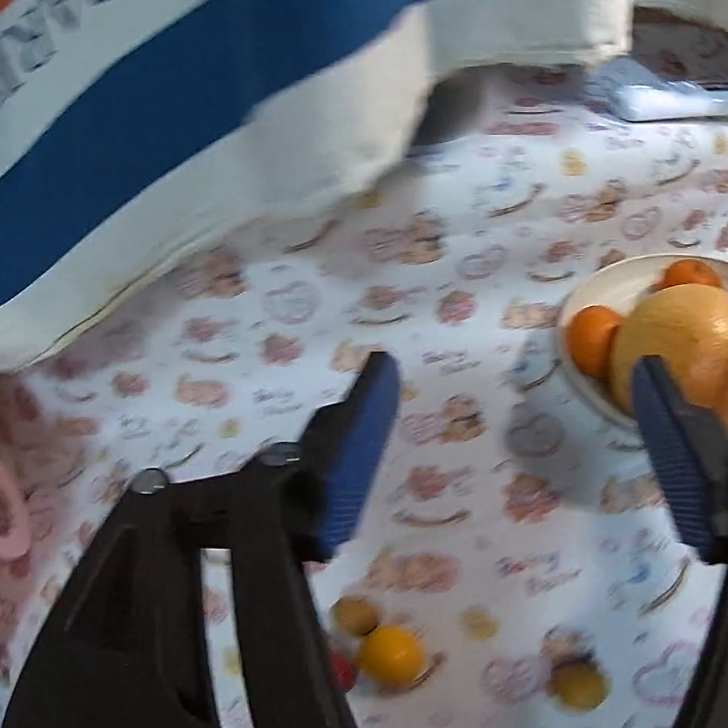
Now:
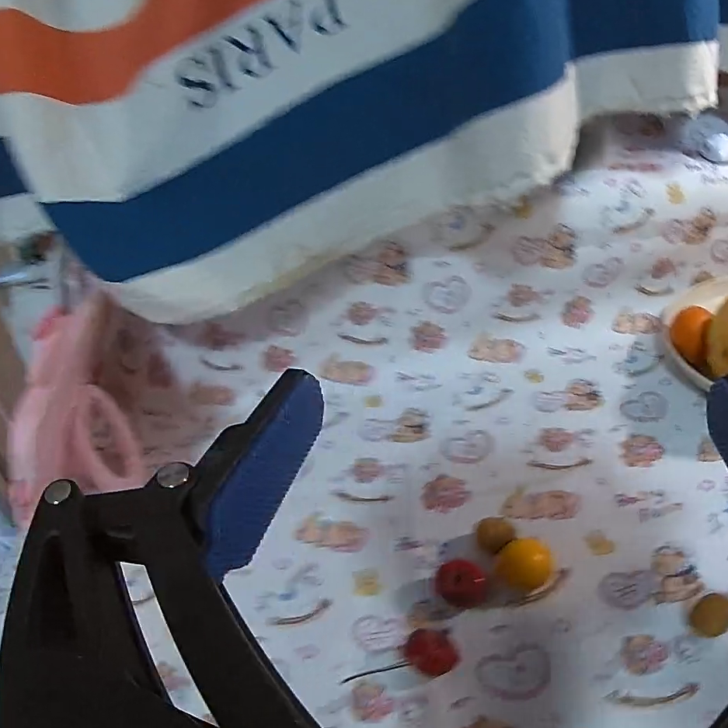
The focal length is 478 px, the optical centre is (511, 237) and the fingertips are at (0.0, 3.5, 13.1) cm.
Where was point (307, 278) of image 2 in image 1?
[129, 302]
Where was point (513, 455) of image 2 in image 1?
[379, 504]
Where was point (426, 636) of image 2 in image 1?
out of view
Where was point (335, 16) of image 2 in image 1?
out of view
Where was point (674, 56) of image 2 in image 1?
out of view
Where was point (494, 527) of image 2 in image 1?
[354, 611]
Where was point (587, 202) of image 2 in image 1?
[455, 180]
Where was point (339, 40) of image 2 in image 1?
[117, 9]
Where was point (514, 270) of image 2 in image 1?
[368, 270]
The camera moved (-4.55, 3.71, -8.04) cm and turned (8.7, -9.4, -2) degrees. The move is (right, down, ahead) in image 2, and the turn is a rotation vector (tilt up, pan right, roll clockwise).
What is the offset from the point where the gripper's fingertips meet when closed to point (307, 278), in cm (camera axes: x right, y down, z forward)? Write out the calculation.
In image 1: (129, 302)
Lens distortion: large, but it mostly cancels out here
With the camera's turn undone = (129, 302) rotated by (-8.7, 9.4, 2) degrees = (232, 356)
Disparity in y = 356 - 278 = 78 px
Pixels from centre = 356 - 237 = 119 px
Depth = (focal length × move down - pixels from centre × move ahead) / disparity = (478 × 3.71 - 119 × (-8.04)) / 78 = (1773.38 - (-956.76)) / 78 = 2730.14 / 78 = 35.0 cm
Right of the camera ≈ -16.0 cm
Down from the camera ≈ 3.2 cm
Offset = (right, down, depth) - fingertips = (-16.0, 3.2, 35.0) - (0.0, 3.5, 13.1) = (-16.0, -0.3, 21.9) cm
If I closed now, would that point be between the fingertips? no
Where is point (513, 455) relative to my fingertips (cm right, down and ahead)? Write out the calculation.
In image 1: (379, 504)
Lens distortion: too large to triangulate
Estimated depth ≈ 29.8 cm
Right of the camera ≈ 0.2 cm
Down from the camera ≈ 14.7 cm
Offset = (right, down, depth) - fingertips = (0.2, 14.7, 29.8) - (0.0, 3.5, 13.1) = (0.2, 11.2, 16.7) cm
If I closed now, would that point be between the fingertips? no
